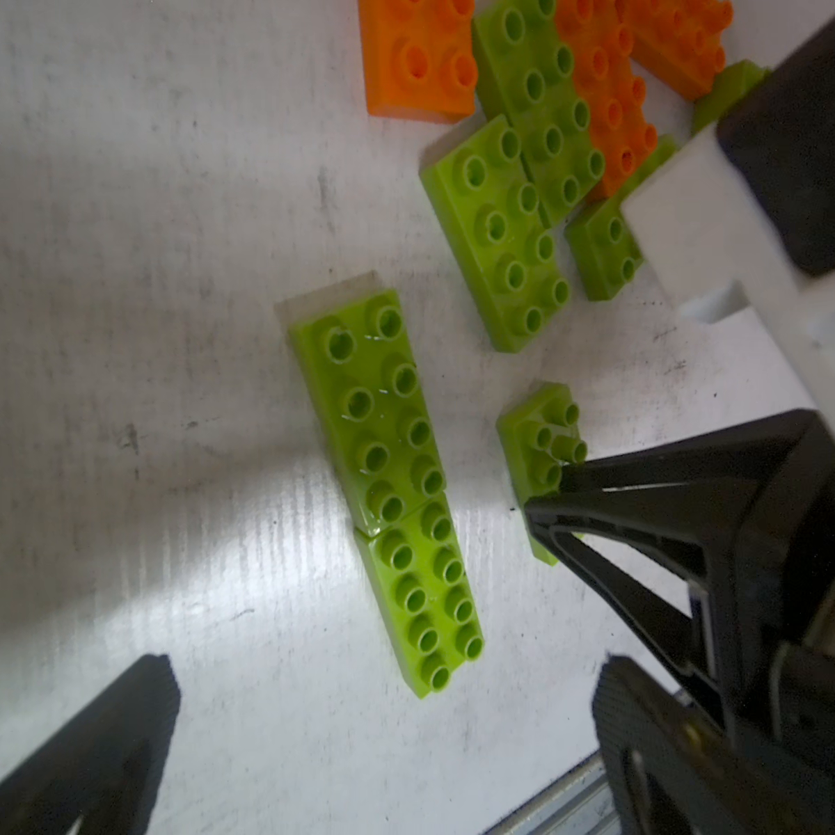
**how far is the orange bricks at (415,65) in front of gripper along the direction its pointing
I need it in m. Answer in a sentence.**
The forward distance from the fingertips along the approach axis to the orange bricks at (415,65) is 0.087 meters.

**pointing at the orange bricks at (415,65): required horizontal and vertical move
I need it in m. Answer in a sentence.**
To line the gripper up with the orange bricks at (415,65), it should move 0.008 meters right and 0.110 meters up.

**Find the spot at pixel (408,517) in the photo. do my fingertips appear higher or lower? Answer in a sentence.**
The fingertips are lower in the photo.

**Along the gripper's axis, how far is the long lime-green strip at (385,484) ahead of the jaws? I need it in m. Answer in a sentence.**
Ignoring sideways offset, the long lime-green strip at (385,484) is ahead of the fingertips along the gripper's pointing direction by 0.052 meters.

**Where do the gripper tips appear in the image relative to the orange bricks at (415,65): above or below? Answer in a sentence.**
The gripper tips appear below the orange bricks at (415,65) in the image.

